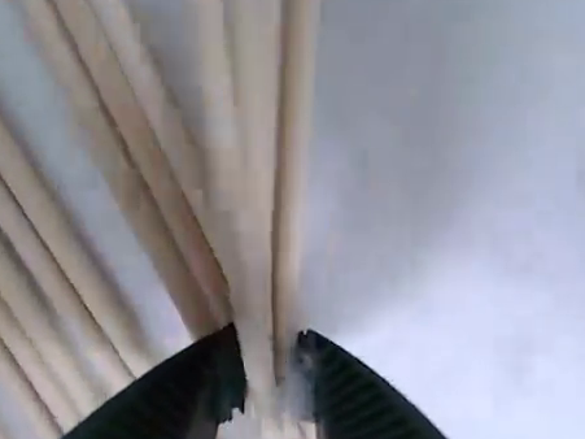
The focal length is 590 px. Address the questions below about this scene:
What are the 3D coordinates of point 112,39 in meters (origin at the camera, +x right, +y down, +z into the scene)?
(-0.037, -0.037, 0.120)

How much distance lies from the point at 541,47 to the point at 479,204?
0.119 feet

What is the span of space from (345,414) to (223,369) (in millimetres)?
31

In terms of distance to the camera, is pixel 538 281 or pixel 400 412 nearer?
pixel 400 412

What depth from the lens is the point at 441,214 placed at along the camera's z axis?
144 millimetres

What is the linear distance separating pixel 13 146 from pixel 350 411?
0.295ft

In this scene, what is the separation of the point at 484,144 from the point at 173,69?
72 millimetres

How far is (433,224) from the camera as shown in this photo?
14.4 centimetres

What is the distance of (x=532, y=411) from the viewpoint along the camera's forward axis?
0.534 ft

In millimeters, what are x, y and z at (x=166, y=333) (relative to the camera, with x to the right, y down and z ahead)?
(-31, 28, 142)

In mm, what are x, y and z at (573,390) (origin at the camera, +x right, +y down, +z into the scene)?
(75, 46, 161)

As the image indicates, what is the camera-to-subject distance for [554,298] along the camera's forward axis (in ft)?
0.496

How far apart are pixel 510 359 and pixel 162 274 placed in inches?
3.65

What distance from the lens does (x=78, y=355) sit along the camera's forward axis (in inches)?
5.65

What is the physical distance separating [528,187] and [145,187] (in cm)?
8.8

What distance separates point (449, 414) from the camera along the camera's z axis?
162 mm

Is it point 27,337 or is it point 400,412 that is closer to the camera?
point 400,412

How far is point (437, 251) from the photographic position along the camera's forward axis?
14.7 centimetres

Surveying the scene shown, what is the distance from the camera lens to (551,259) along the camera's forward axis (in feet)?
0.484

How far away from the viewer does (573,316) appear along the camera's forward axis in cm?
15.3
